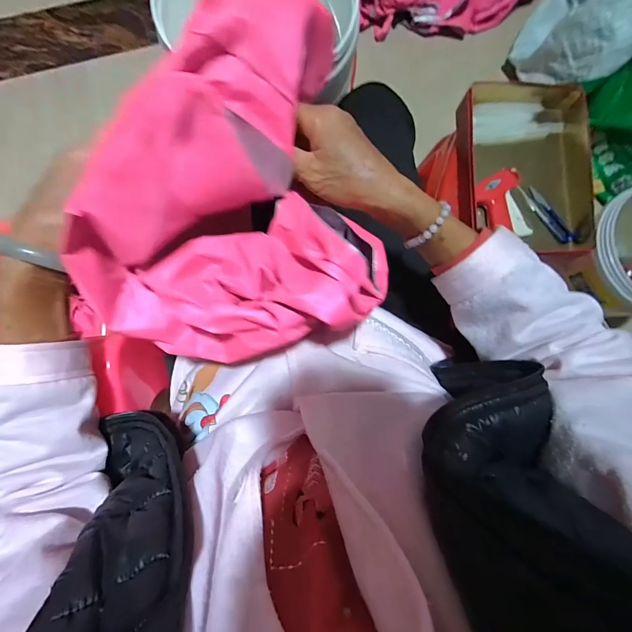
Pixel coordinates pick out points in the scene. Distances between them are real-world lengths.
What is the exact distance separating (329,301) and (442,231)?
129 millimetres

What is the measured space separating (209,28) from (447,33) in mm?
980

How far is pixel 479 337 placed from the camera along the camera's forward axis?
1.024 feet

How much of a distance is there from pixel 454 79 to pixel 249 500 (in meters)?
1.182

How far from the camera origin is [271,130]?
0.877ft

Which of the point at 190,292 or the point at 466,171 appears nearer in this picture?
the point at 190,292

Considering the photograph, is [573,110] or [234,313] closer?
[234,313]

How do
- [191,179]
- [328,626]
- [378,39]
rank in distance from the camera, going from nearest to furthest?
[328,626]
[191,179]
[378,39]

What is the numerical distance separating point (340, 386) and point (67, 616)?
195 millimetres

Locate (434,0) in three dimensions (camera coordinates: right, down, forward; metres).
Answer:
(0.314, -0.832, 0.883)

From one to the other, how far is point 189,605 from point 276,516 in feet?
0.184

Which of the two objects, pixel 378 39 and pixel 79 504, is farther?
pixel 378 39

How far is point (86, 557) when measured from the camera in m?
0.173

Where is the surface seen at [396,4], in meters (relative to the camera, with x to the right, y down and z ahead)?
(0.207, -0.802, 0.861)

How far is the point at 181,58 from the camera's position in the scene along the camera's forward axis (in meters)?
0.218

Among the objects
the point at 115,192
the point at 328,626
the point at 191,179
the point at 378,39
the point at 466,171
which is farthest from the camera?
the point at 378,39

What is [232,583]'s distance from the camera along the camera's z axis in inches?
6.14

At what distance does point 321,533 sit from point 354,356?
0.489 ft

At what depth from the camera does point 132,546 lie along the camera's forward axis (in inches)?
6.59

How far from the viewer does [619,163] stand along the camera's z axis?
2.643ft

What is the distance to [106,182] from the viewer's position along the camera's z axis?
198 mm

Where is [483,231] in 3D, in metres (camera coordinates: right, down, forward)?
(0.143, -0.072, 0.285)

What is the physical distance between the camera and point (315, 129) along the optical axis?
0.271 m
